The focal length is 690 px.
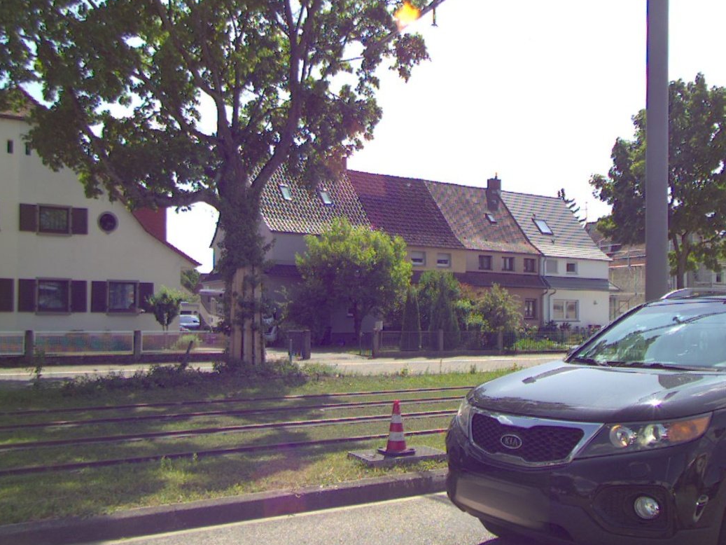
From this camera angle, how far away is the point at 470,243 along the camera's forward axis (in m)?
42.7

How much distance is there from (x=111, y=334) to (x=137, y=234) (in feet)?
14.4

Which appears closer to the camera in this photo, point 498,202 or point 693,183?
point 693,183

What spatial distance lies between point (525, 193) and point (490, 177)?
332cm

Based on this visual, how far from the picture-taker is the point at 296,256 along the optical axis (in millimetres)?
33473

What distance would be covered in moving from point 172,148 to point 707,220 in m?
17.7

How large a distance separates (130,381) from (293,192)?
2689 centimetres

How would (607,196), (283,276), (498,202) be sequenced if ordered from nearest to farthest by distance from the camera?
(607,196) < (283,276) < (498,202)

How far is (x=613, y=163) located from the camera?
2537cm

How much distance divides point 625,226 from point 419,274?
33.8 feet

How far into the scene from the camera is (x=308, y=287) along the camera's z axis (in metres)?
32.3

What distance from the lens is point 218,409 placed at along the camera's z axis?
10432 mm

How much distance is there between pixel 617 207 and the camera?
2443 centimetres

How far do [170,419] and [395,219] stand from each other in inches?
1297

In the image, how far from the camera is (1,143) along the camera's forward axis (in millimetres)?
25708

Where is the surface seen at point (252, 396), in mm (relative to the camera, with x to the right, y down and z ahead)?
(-2001, 2155, 12346)

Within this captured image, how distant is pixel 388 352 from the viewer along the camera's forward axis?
2649 cm

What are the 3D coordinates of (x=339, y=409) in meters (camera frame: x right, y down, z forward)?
(-0.38, 2.09, 10.86)

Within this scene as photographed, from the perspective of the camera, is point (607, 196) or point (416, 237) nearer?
point (607, 196)

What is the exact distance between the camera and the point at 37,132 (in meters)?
14.9

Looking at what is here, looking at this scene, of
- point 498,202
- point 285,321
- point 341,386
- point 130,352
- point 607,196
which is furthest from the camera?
point 498,202

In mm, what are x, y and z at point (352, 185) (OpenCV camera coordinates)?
(-645, -5105, 42363)

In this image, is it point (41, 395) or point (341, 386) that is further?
point (341, 386)
